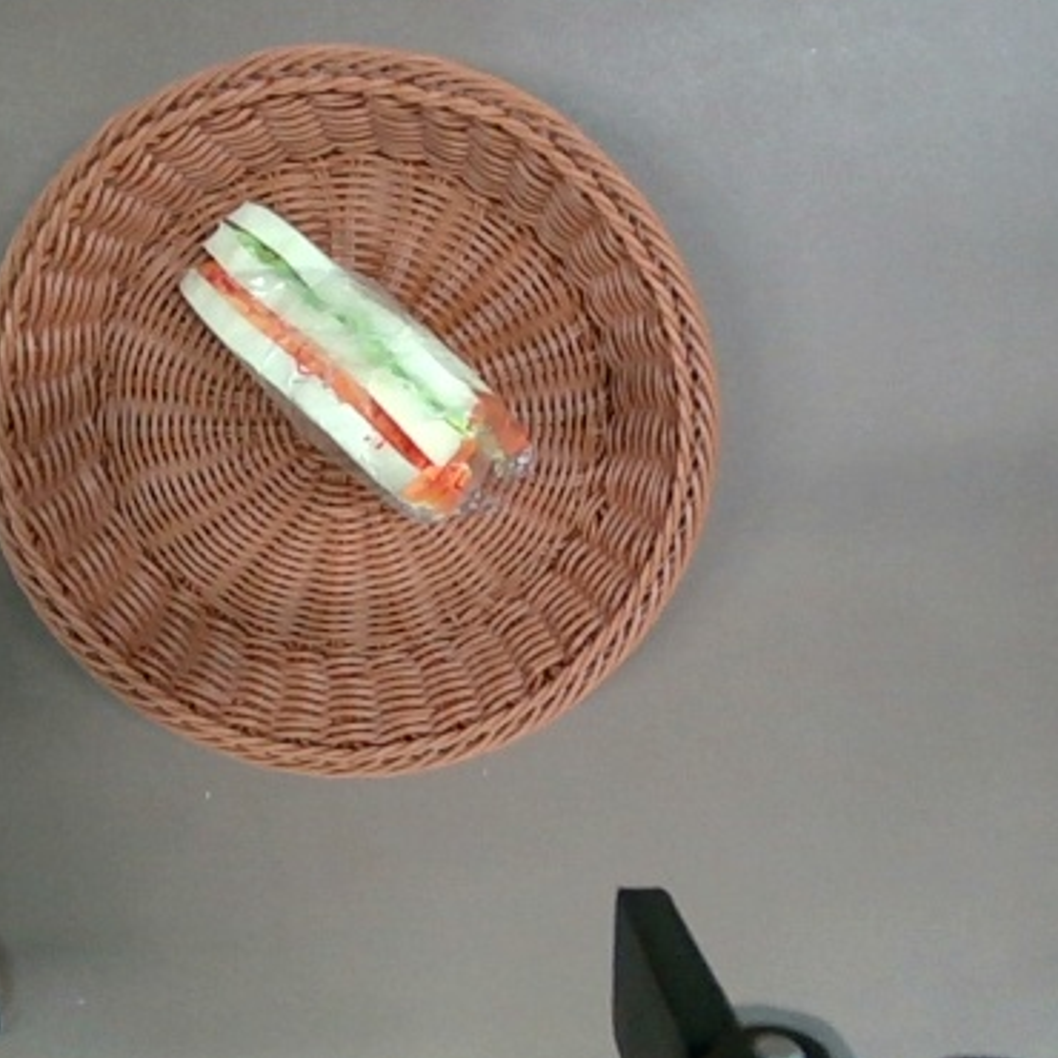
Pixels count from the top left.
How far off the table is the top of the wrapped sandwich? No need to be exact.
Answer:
Its top is 12 cm up.
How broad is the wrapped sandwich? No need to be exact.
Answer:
I'd say 5 cm.
